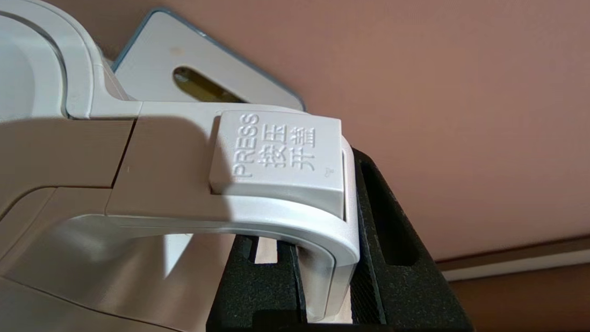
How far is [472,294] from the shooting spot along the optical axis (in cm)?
68.1

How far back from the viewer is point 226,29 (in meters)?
0.30

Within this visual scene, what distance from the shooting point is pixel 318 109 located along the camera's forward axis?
36.4 centimetres

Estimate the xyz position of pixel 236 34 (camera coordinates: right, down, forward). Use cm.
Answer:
(-5.1, -11.4, 30.1)

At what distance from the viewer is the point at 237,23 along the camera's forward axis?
0.29 meters

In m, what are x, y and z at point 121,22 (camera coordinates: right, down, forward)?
(-0.153, -0.126, 0.304)

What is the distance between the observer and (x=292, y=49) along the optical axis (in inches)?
12.08

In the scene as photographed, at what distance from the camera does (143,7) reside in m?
0.29

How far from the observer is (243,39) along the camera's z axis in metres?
0.30

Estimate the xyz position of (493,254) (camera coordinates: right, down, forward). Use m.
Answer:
(0.354, 0.157, 0.615)

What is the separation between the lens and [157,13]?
263 millimetres

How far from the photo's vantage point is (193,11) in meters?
0.29
